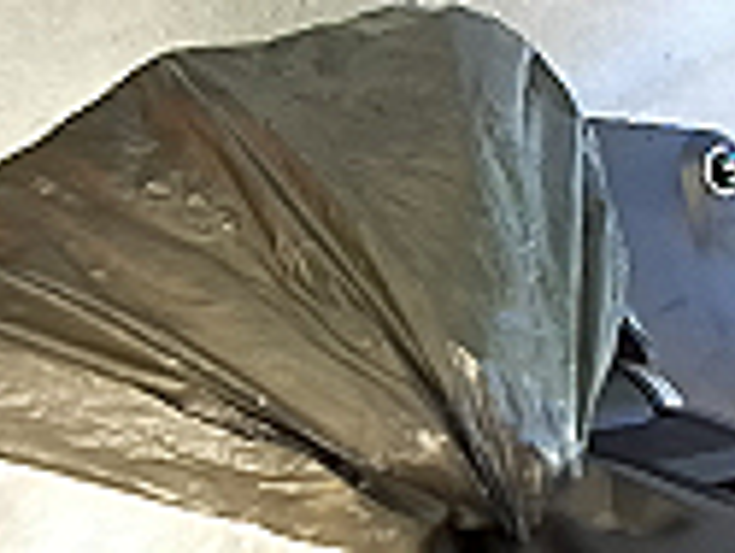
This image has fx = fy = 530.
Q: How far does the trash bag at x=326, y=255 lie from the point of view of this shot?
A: Along the camera's viewing axis, the trash bag at x=326, y=255 is 14.5 cm out.
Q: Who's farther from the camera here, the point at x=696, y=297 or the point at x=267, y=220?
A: Between the point at x=696, y=297 and the point at x=267, y=220, the more distant from the lens is the point at x=696, y=297.
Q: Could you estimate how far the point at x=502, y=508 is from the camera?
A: Seen from the camera, the point at x=502, y=508 lies at a depth of 11.6 cm.
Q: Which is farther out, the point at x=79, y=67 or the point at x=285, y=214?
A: Of the point at x=79, y=67 and the point at x=285, y=214, the more distant from the viewpoint is the point at x=79, y=67.
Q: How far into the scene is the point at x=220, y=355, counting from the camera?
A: The point at x=220, y=355 sits 14.1 cm from the camera.
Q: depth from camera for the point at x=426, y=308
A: From where the picture was taken, the point at x=426, y=308 is about 12.8 cm away.
